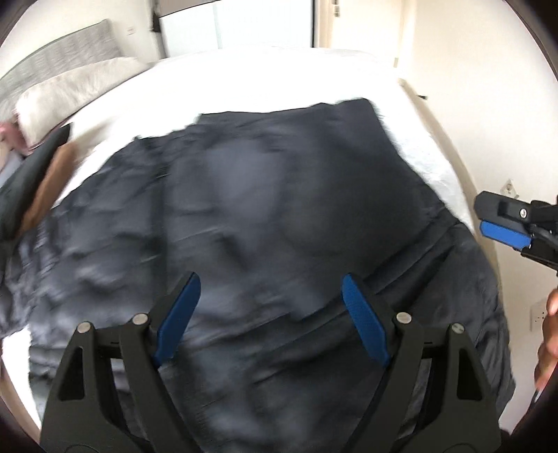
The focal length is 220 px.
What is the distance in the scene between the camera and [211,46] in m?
1.588

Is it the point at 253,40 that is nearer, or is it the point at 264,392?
the point at 264,392

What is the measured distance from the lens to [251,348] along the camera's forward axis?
0.418 ft

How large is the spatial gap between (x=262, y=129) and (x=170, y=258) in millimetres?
200

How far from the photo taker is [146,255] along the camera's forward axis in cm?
17.2

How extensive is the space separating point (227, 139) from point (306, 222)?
167 mm

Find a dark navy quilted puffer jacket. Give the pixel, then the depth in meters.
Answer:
[265, 223], 0.181 meters

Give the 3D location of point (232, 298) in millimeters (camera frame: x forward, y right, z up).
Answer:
(149, -29, -56)

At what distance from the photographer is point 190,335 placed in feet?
0.444

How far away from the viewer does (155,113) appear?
40.2 cm

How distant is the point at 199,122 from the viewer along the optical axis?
318 millimetres

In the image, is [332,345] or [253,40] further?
[253,40]

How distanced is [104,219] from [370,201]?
290 mm

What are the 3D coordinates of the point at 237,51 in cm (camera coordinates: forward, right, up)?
(83.1, -17.6, 87.2)

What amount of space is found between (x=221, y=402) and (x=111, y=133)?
0.571 meters

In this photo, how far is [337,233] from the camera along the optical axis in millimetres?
171

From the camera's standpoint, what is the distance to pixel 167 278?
159mm

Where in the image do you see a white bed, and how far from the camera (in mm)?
(279, 84), 409 mm
